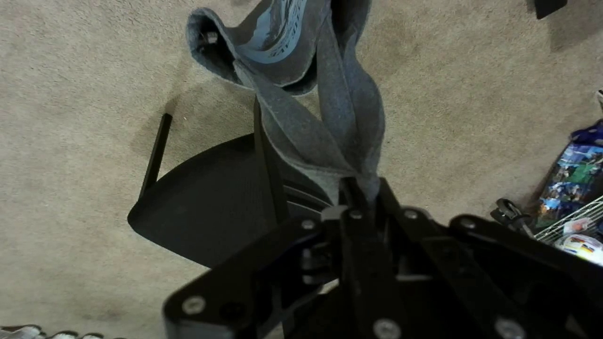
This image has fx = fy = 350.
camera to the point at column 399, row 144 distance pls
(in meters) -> 1.343 m
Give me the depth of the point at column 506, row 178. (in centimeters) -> 154.5 cm
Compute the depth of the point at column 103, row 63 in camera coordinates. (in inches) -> 39.6 in
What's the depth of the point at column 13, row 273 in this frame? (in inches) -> 66.0 in
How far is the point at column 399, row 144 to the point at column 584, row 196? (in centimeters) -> 93.3 cm
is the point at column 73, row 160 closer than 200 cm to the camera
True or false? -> true
